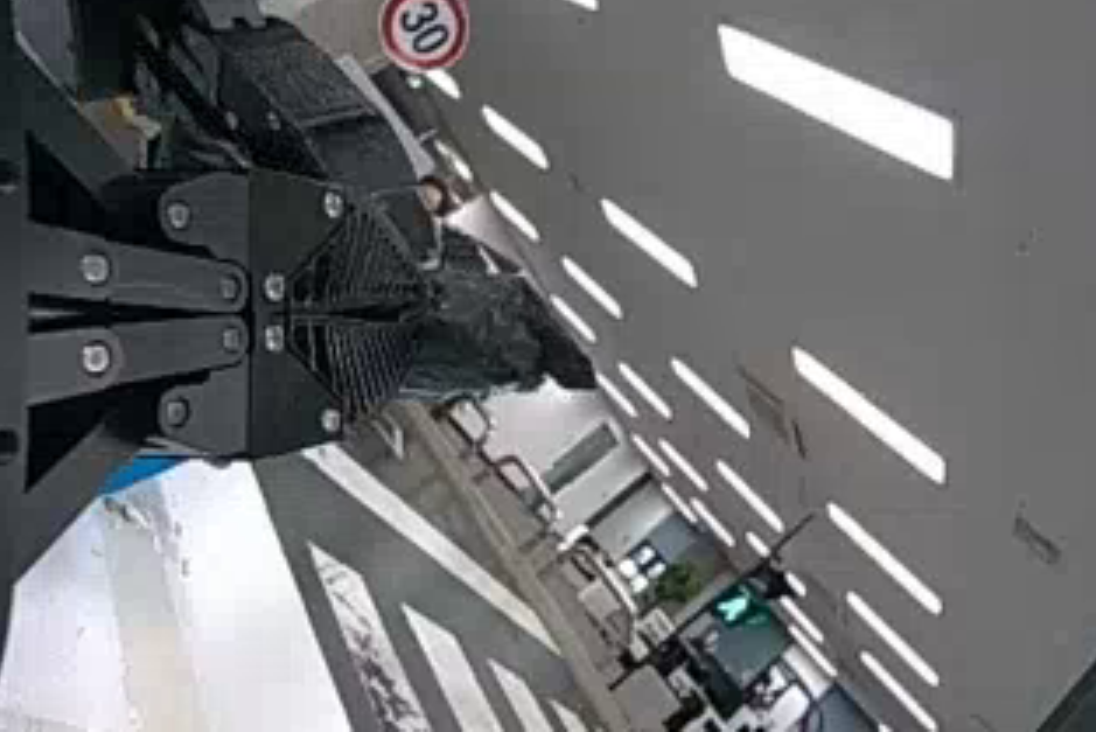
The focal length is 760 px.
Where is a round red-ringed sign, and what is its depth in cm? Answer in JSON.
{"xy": [425, 26], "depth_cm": 368.8}
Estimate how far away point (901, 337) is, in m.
3.847
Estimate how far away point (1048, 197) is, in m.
2.472
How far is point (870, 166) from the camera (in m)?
3.177
